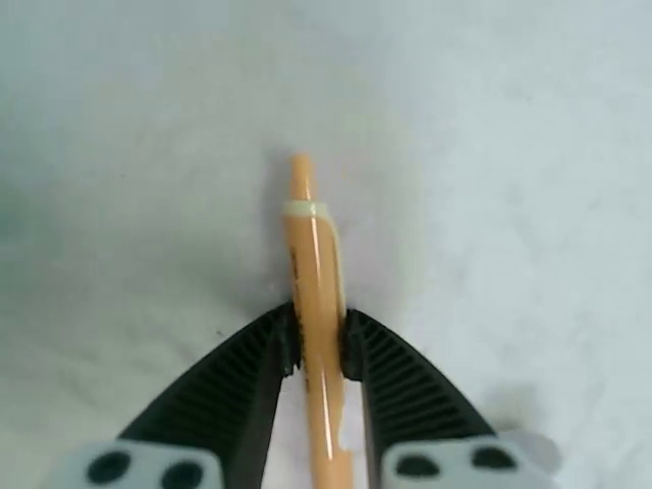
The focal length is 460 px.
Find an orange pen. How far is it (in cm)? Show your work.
Pixel: (311, 255)
Opposite edges: (300, 324), (343, 319)
Size in pixels = √((343 − 300)² + (324 − 319)²) = 43 px
Physical size ≈ 1.3 cm
Depth = focal length × physical size ÷ size in pixels = 460 × 1.3 ÷ 43 = 13.9 cm
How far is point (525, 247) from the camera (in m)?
0.148
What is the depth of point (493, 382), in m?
0.162
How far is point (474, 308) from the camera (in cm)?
15.4
